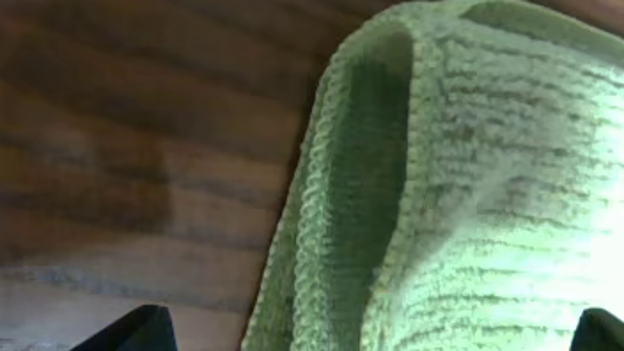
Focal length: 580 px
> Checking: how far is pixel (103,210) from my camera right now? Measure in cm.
11.4
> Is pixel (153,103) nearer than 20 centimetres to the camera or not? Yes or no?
Yes
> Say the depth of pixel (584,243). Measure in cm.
13.1
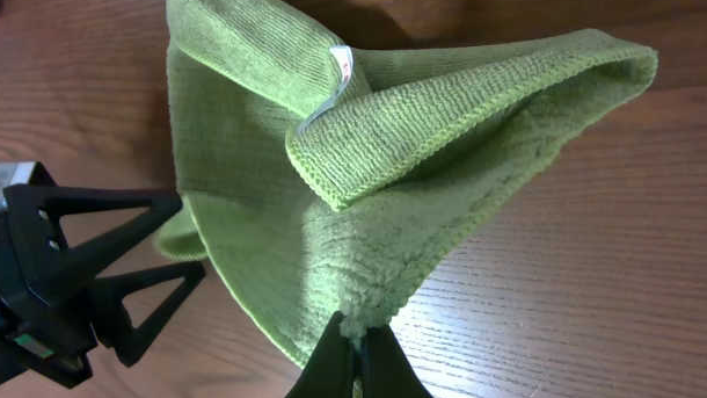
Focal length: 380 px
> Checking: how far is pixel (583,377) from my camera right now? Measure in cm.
19.3
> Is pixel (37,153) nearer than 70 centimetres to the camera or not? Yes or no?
Yes
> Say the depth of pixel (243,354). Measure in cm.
29.8
